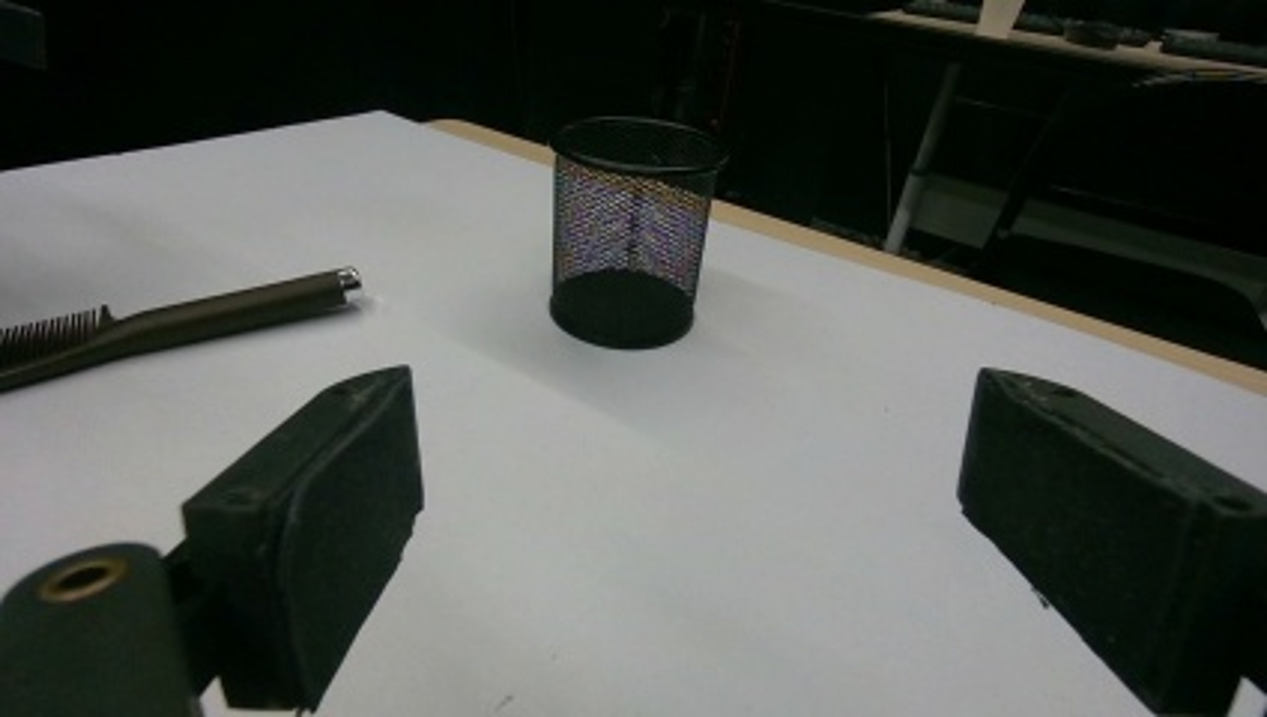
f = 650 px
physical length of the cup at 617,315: 4.9 in
